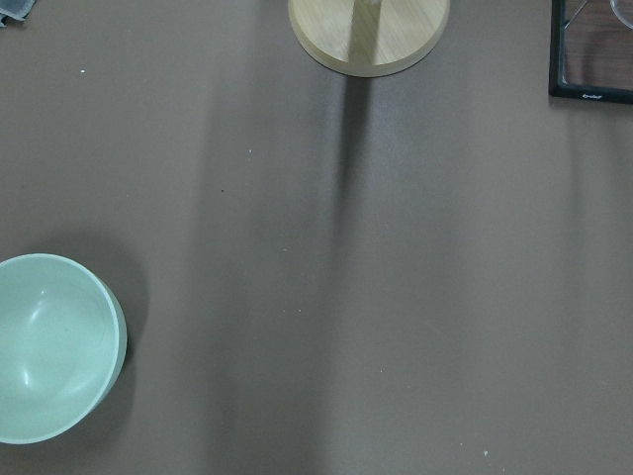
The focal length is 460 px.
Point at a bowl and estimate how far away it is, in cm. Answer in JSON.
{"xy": [62, 322], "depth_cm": 38.4}
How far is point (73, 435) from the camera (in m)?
0.372
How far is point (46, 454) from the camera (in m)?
0.370
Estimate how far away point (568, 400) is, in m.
0.362
